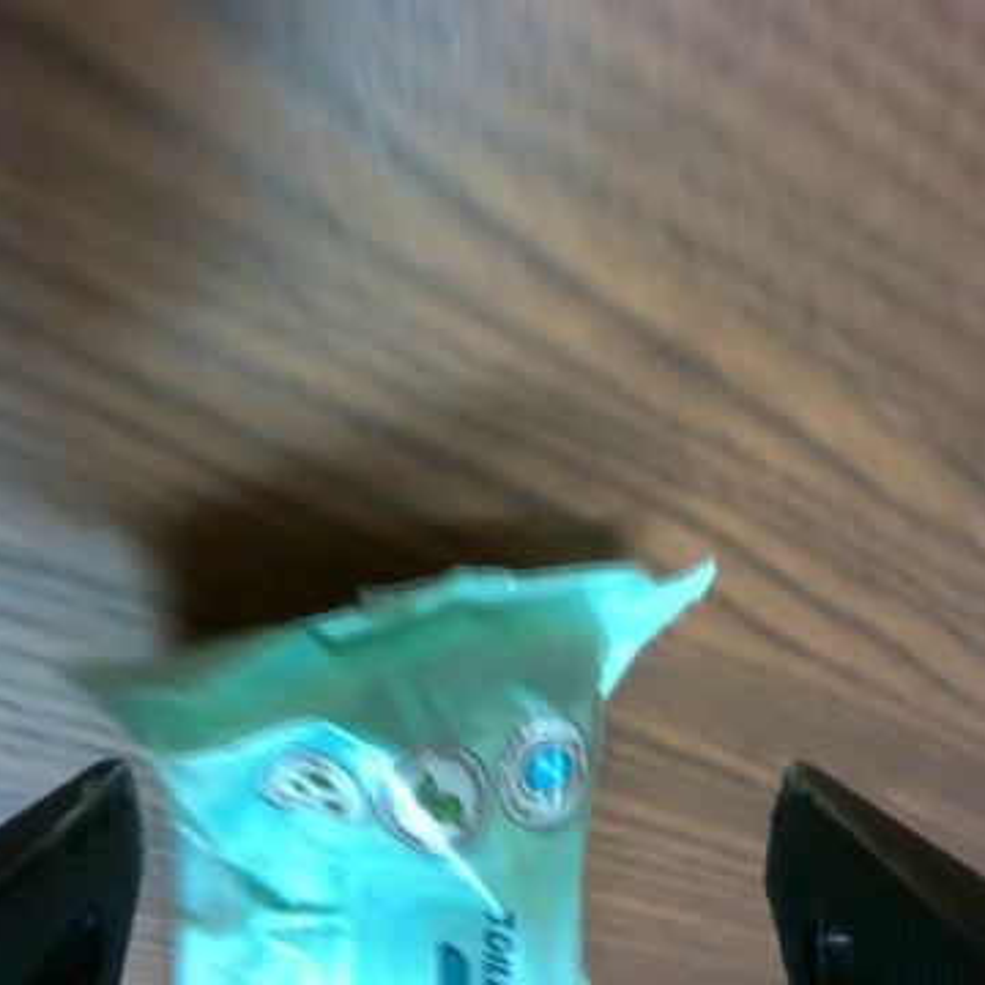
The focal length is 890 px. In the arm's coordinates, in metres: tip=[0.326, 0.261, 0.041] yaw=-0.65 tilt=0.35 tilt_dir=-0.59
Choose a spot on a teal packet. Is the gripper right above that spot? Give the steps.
Teal packet: pixel (370, 740)
Spot straight below the gripper: (423, 759)
Offset right in the picture ≈ -0.005 m
Offset up in the picture ≈ 0.002 m
Picture right, in the arm's axes = (cos(yaw), sin(yaw)) = (cos(-0.65), sin(-0.65)) = (0.796, -0.605)
Picture up, in the arm's axes = (-sin(yaw), cos(yaw)) = (0.605, 0.796)
Move = offset right × picture right + offset up × picture up = -0.005 × (0.796, -0.605) + 0.002 × (0.605, 0.796) = (-0.003, 0.005) m
Goal = tip + move = (0.326, 0.261) + (-0.003, 0.005) = (0.323, 0.266) m
Distance to move = √((-0.003)² + 0.005²) = 0.006 m
Lined up (within 0.02 m)? 0.006 < 0.02, so yes
